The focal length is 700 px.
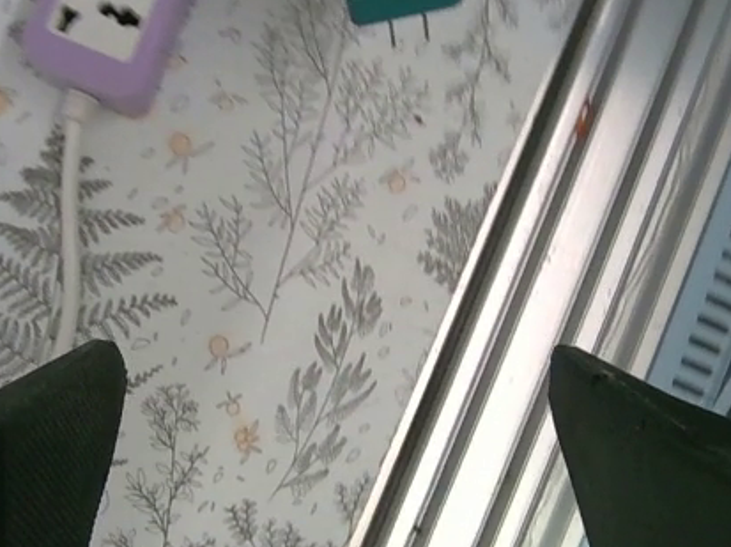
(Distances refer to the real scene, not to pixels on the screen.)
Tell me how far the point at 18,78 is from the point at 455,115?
191mm

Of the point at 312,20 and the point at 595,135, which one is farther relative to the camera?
the point at 595,135

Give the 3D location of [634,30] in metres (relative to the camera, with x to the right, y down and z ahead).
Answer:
(0.128, -0.116, 0.336)

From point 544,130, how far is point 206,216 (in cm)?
16.1

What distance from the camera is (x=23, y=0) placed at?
0.28 m

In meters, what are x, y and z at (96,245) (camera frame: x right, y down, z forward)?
(-0.115, -0.012, 0.290)

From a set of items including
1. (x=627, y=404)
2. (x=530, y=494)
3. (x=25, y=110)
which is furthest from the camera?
(x=530, y=494)

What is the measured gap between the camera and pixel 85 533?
0.412 ft

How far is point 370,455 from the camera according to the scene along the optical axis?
0.31 metres

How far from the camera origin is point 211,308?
0.30m

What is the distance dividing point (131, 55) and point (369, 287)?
138 millimetres

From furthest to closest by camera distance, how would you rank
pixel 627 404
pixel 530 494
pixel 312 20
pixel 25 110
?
pixel 530 494, pixel 312 20, pixel 25 110, pixel 627 404

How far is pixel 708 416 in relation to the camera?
0.10 m

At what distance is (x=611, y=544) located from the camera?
4.62 inches

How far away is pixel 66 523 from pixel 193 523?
0.646 ft

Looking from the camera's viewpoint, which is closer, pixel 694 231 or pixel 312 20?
pixel 312 20

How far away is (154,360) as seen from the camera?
0.969 feet

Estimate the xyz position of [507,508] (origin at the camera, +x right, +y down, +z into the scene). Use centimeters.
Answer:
(6.6, 11.0, 32.6)

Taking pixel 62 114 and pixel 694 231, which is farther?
pixel 694 231

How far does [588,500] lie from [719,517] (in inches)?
1.74

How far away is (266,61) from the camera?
30.3 centimetres

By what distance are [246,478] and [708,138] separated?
27.2 centimetres

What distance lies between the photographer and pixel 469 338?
32.2cm
